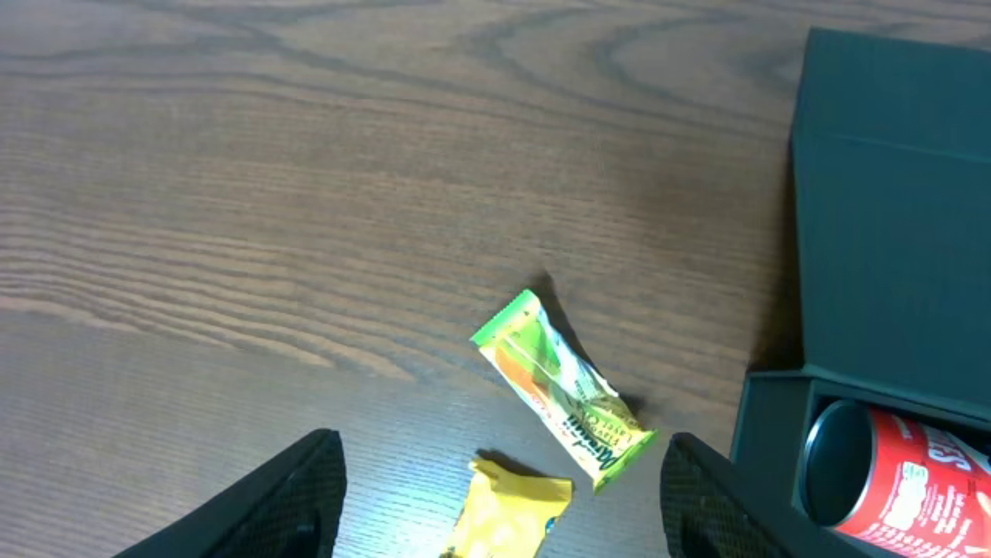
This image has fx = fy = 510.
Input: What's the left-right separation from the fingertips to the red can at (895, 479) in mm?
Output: right 184
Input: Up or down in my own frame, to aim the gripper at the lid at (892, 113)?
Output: up
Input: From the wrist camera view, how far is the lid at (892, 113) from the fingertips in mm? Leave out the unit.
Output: 376
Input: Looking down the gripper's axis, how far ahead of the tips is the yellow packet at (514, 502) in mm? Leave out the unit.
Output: 135
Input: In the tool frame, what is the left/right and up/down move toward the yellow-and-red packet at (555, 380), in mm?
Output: right 34, down 117
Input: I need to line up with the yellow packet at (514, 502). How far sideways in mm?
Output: right 9
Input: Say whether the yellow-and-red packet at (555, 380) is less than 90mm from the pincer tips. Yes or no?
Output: no
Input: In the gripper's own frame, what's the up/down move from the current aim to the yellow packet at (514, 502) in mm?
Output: down 174
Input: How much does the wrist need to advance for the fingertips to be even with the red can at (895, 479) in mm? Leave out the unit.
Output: 96
